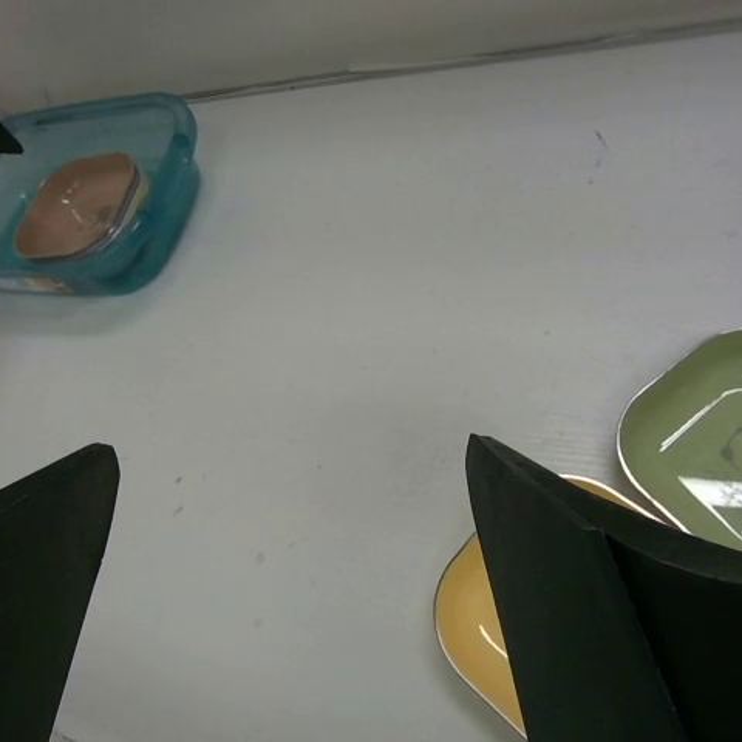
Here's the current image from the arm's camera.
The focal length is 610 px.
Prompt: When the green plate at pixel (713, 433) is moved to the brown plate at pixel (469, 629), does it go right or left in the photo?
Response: left

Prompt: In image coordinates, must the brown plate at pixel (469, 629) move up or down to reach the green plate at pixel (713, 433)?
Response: up

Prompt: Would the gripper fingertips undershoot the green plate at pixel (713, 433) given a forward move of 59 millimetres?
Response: yep

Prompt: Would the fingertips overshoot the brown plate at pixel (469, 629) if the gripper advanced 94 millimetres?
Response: yep

